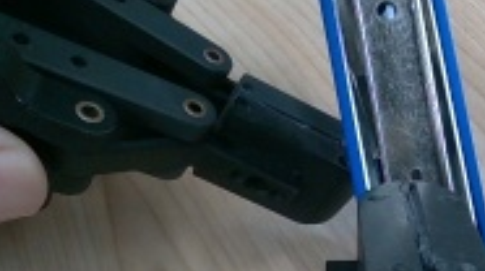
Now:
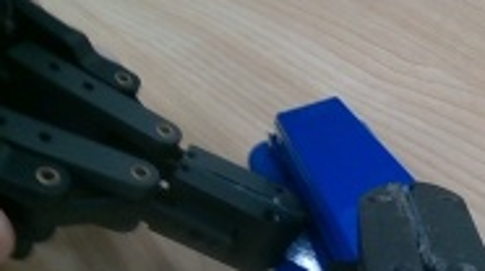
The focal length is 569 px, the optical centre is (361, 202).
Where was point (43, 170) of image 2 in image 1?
moved
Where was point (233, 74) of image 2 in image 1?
hidden
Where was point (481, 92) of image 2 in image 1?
out of view
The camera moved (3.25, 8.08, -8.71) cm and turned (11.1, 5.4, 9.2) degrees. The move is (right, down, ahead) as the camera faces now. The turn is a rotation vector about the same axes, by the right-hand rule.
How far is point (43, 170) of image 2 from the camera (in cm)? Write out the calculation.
Same point in image 1: it moved, so can't triangulate
Depth by eye ≈ 13.2 cm
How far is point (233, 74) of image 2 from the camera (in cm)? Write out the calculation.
Same point in image 1: hidden, so can't triangulate
Depth by eye ≈ 27.0 cm
